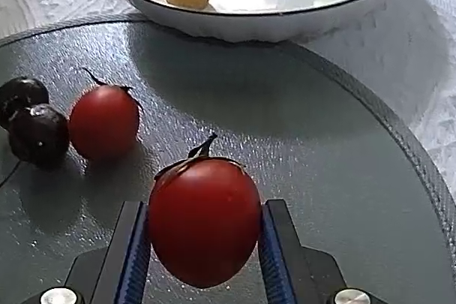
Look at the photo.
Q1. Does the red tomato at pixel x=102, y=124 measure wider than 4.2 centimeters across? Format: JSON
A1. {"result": false}

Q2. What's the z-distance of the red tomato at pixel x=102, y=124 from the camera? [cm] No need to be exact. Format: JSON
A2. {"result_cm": 18}

